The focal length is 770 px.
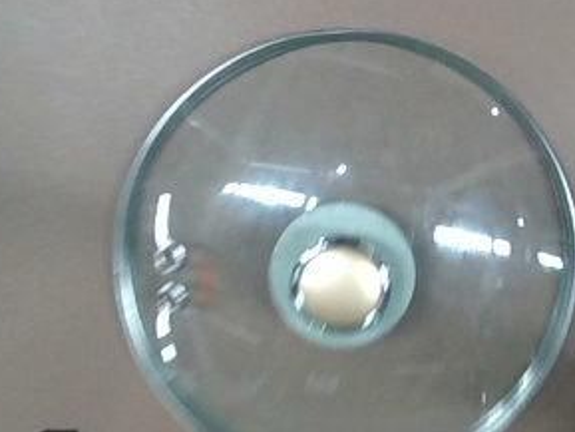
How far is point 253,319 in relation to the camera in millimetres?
412

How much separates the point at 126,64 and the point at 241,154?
0.075 m

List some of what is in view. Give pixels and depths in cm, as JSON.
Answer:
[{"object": "lid", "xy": [347, 253], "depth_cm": 36.7}]

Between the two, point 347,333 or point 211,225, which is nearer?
point 347,333

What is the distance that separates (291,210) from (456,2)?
0.445 feet

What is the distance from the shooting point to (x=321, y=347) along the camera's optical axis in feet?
1.346

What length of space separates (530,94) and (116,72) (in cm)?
21.3

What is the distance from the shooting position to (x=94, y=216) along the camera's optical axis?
414mm

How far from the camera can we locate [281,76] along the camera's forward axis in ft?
1.298

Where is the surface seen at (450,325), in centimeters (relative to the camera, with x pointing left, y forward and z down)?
(-8.6, 40.3, 5.7)

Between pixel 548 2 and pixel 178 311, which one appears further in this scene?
pixel 178 311

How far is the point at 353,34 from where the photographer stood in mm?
387

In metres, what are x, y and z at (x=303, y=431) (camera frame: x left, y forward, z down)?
(-0.009, 0.418, 0.115)

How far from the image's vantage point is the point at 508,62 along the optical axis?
384 mm

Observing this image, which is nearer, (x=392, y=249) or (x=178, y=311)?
(x=392, y=249)

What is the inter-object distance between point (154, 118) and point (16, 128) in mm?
72

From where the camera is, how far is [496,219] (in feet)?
1.291

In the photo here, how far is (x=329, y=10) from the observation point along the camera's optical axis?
389 mm
